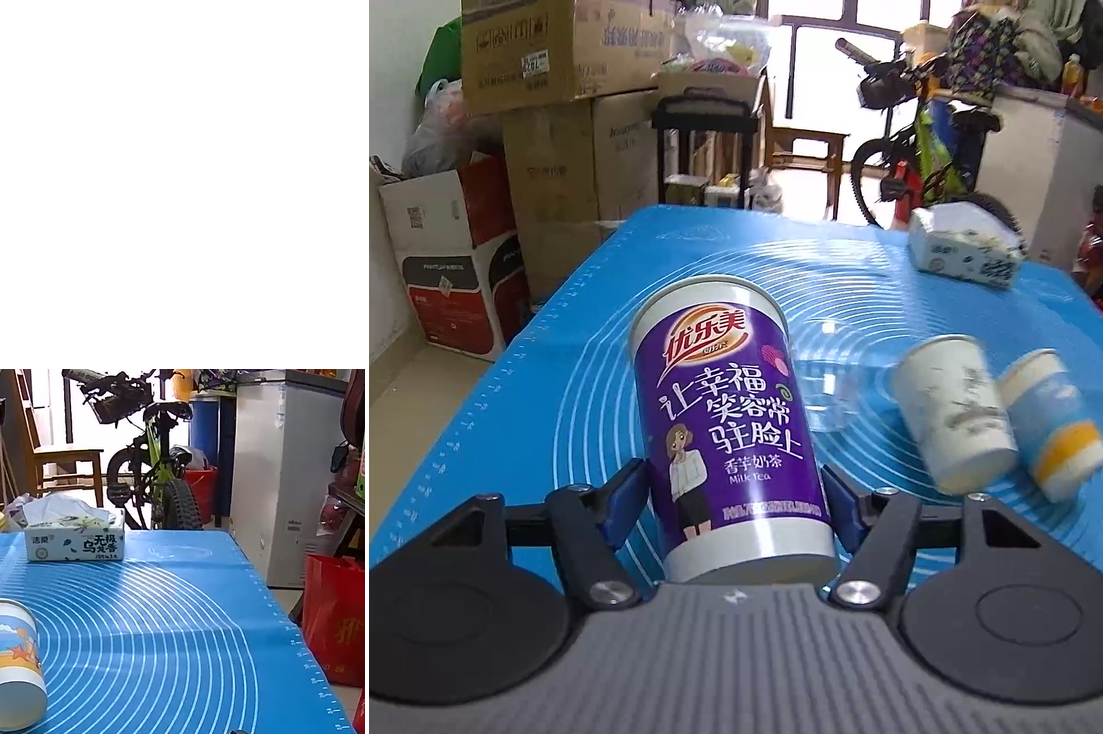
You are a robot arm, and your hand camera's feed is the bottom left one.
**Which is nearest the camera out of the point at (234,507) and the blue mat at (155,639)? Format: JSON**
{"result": "blue mat at (155,639)"}

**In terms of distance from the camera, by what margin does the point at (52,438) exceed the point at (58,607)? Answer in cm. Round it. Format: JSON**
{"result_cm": 227}

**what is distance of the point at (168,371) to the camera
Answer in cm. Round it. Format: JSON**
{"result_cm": 145}

